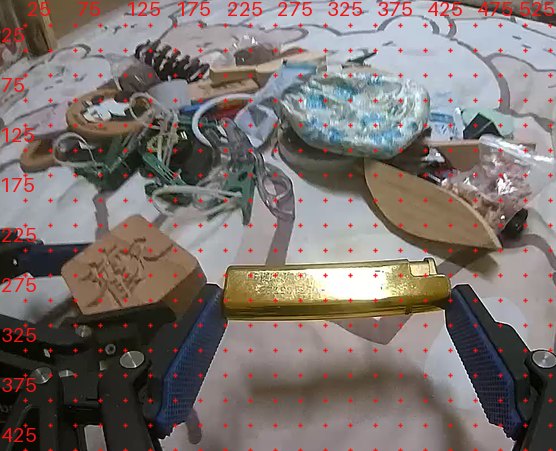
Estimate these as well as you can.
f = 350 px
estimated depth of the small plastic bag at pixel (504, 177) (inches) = 6.8
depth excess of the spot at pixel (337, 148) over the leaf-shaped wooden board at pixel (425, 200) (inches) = 1.5
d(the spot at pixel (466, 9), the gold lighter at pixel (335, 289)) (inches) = 28.9
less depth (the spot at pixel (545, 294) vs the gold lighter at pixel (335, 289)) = gold lighter at pixel (335, 289)
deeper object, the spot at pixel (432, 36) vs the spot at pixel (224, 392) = spot at pixel (432, 36)
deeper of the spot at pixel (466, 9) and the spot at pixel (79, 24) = spot at pixel (79, 24)
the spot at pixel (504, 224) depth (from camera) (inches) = 6.6
